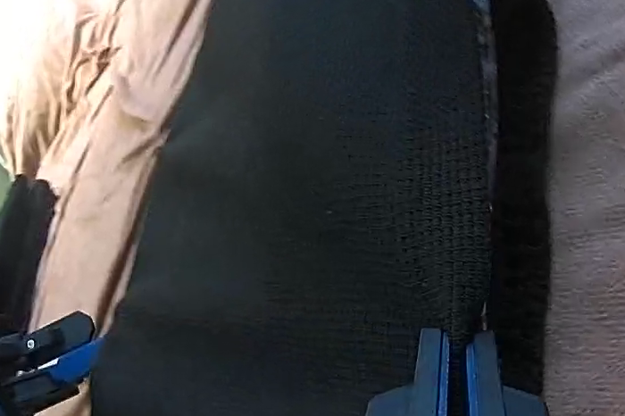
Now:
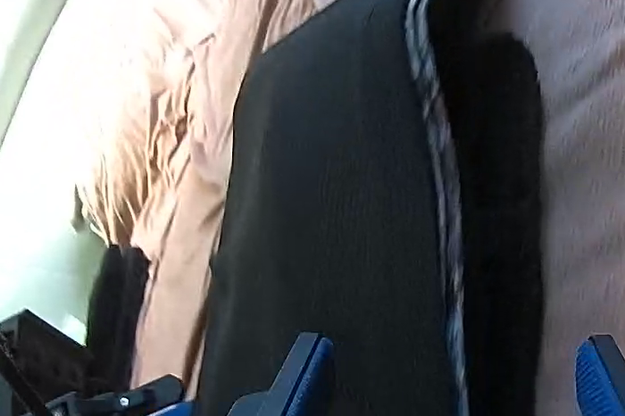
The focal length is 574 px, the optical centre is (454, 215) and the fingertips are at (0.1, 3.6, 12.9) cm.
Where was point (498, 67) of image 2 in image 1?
[533, 18]
